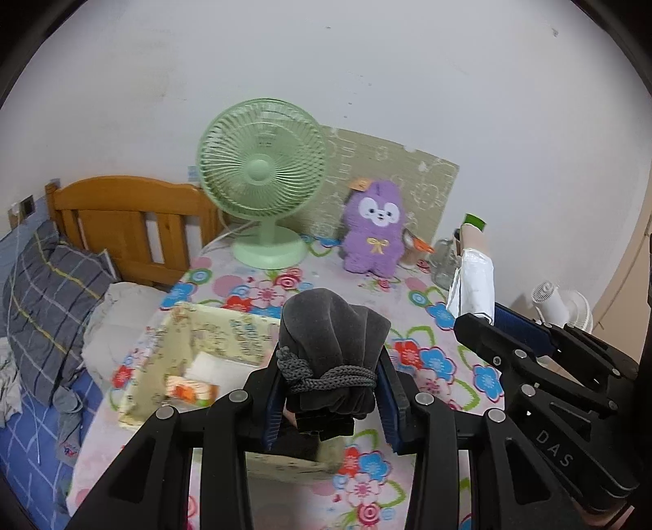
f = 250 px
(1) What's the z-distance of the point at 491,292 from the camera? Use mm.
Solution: It's about 143 millimetres away.
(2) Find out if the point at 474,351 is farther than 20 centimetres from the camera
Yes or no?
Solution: no
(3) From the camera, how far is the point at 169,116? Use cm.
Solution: Its depth is about 44.1 centimetres.
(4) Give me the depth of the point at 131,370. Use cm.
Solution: About 25.2 centimetres.
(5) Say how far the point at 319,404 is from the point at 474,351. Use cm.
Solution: ~9.5 centimetres
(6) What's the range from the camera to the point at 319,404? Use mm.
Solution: Its depth is about 89 millimetres.
